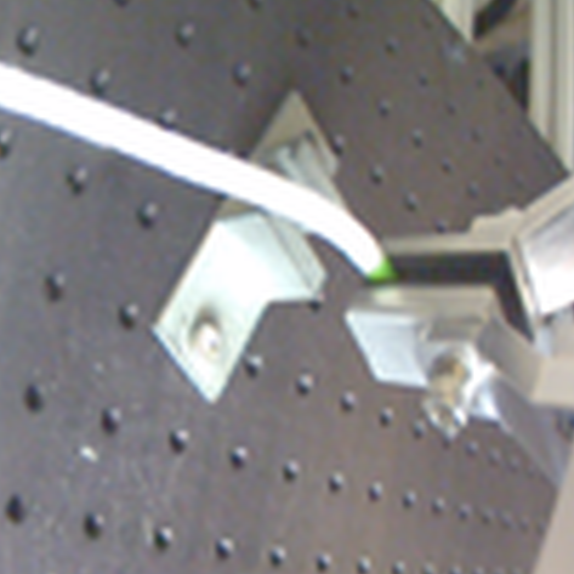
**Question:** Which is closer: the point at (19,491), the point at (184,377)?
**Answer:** point at (19,491)

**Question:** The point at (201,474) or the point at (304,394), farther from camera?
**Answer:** point at (304,394)

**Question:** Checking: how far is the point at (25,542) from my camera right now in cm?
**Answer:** 16.1

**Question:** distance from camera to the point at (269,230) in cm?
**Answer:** 18.8

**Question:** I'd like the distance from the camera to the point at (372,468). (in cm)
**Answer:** 25.7

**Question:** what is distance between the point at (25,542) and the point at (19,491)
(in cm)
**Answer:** 1.2

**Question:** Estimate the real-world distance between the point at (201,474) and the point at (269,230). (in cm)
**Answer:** 6.7

